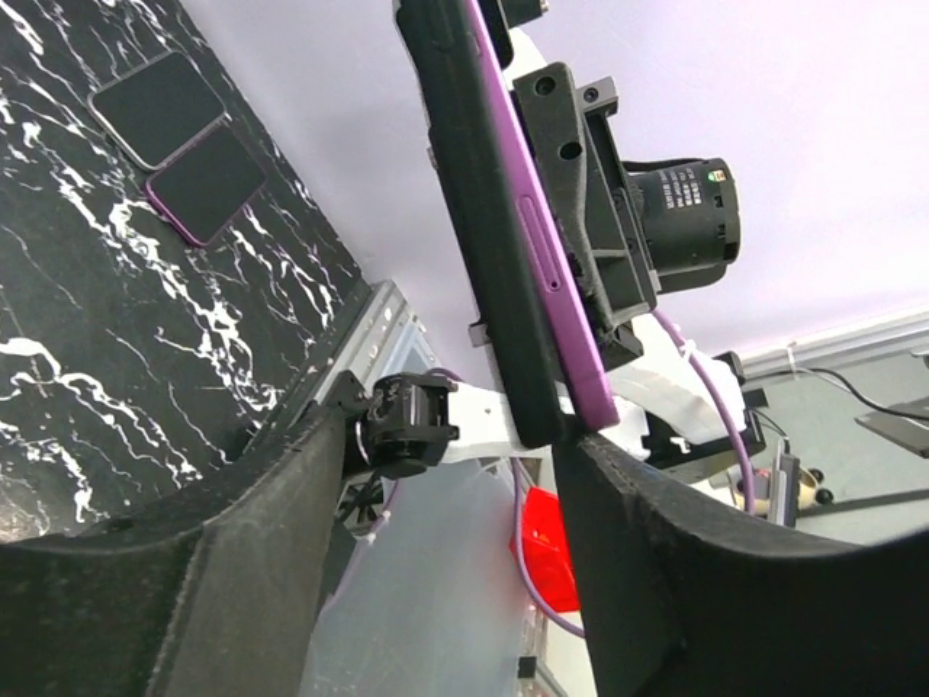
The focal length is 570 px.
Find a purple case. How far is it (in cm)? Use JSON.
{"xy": [582, 363], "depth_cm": 11.4}
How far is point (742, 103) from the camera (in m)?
0.56
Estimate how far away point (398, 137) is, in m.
0.65
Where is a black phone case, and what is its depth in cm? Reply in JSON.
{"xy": [437, 35], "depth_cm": 10.4}
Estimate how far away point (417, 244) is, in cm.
74.5
